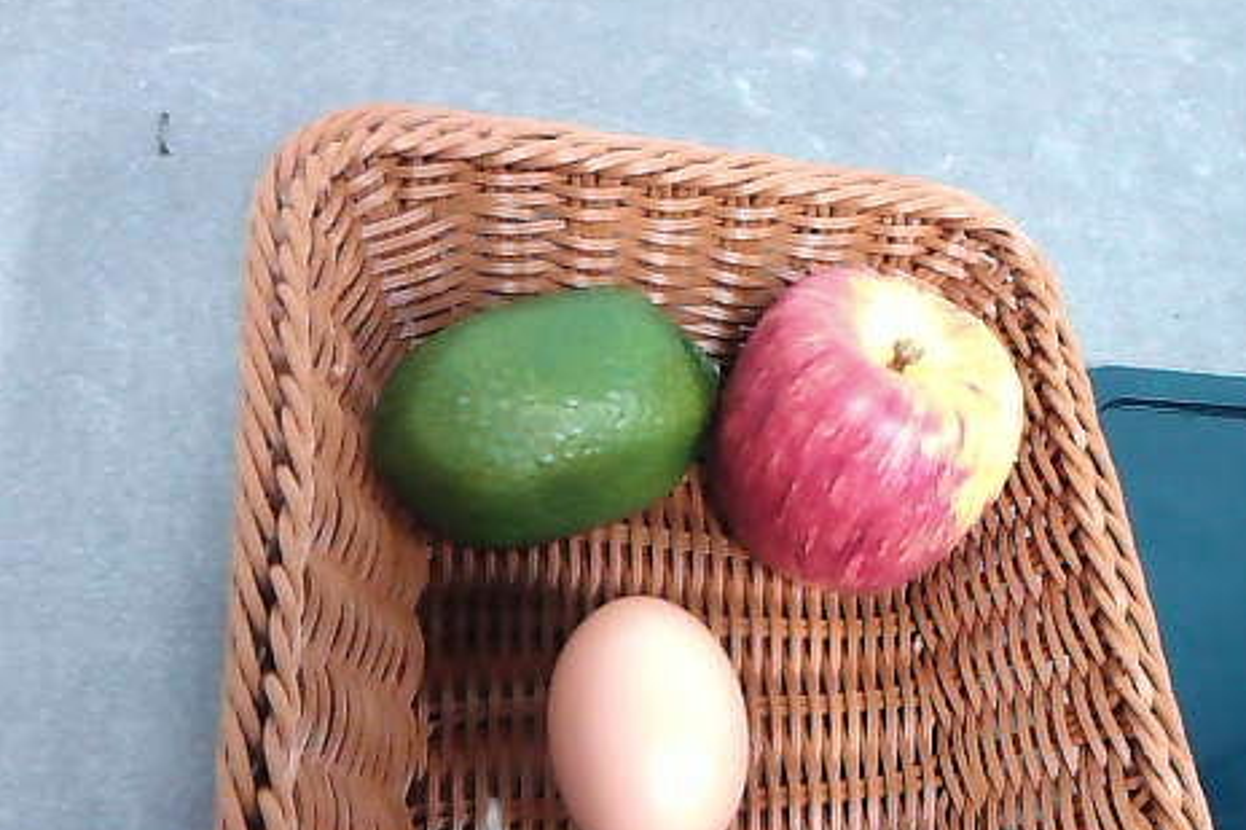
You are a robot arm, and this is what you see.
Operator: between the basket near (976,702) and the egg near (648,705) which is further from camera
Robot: The basket is further.
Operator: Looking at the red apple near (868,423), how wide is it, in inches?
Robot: Probably around 3 inches.
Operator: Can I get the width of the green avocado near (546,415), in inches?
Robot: Somewhere near 2 inches.
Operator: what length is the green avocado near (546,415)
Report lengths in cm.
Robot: 8 centimeters end to end.
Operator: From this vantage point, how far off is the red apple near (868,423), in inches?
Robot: Roughly 10 inches from the viewpoint.
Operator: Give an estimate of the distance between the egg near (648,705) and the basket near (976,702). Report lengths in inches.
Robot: Roughly 4 inches.
